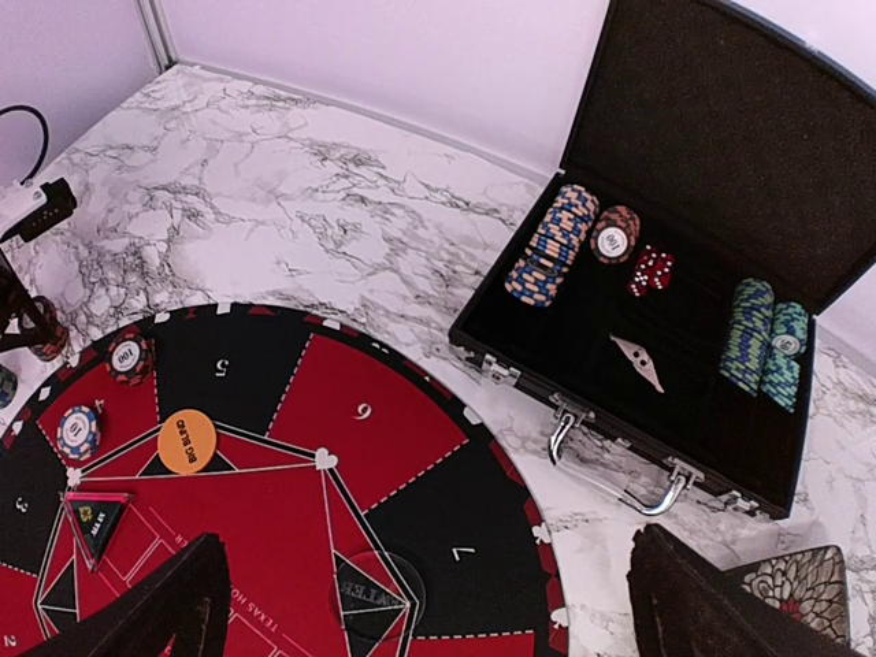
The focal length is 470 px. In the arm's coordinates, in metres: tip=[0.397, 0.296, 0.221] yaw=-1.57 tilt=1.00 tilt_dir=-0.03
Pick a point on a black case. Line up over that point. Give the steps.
Black case: at (719, 129)
Where the gripper would land: (414, 576)
Error right in the image ~ 0.235 m
Error up in the image ~ 0.281 m
Image right, in the arm's axes = (cos(yaw), sin(yaw)) = (cos(-1.57), sin(-1.57)) = (0.001, -1.000)
Image up, in the arm's axes = (-sin(yaw), cos(yaw)) = (1.000, 0.001)
Move = error right * image right + error up * image up = 0.235 * (0.001, -1.000) + 0.281 * (1.000, 0.001) = (0.281, -0.235) m
New position = tip + move = (0.397, 0.296) + (0.281, -0.235) = (0.678, 0.061) m
Length of the move = sqrt(0.281**2 + (-0.235)**2) = 0.366 m
Lined up before moving (within 0.02 m)? 0.366 >= 0.02, so no
